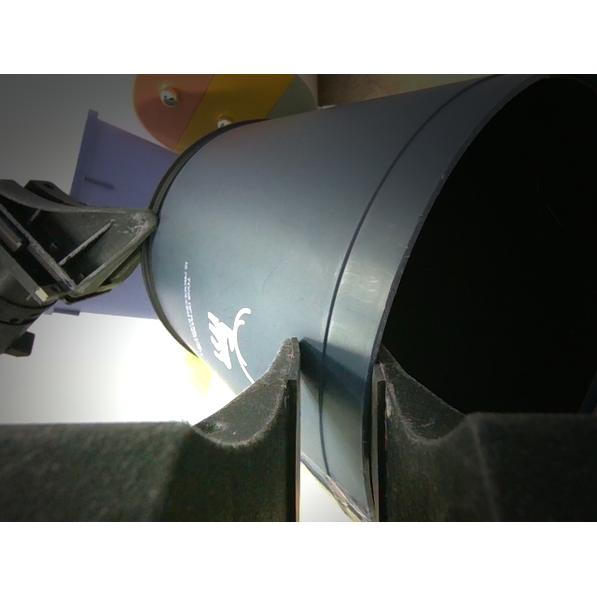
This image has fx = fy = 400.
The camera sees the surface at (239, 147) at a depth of 23.0 centimeters.
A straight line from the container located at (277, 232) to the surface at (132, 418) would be 94.5 centimeters long.
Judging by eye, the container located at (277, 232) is 15.8 centimeters from the camera.
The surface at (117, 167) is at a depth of 43.5 centimeters.
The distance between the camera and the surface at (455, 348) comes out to 23.9 centimeters.
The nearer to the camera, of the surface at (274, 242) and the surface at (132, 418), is the surface at (274, 242).
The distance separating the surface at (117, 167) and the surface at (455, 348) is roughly 38.0 centimeters.
